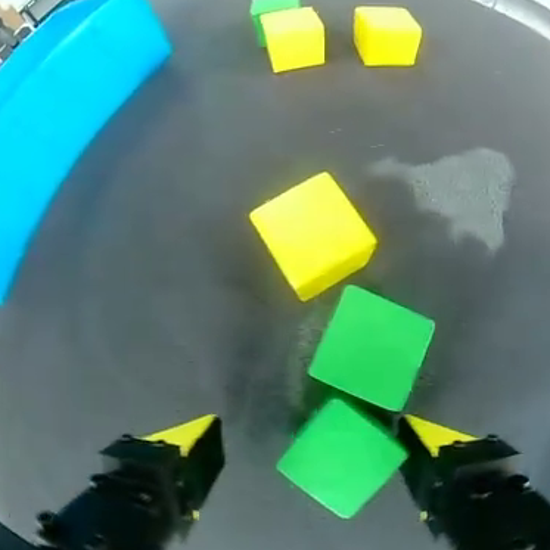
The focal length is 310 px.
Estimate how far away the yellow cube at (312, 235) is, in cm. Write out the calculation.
Physical size ≈ 2.9 cm
Edges: (274, 260), (355, 208)
Size in the image = √((355 - 274)² + (260 - 208)²) = 96 px
Distance = focal length × physical size / size in the image = 310 × 2.9 / 96 = 9.4 cm
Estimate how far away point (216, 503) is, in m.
0.109
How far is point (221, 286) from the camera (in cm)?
12.1
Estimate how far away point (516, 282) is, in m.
0.115
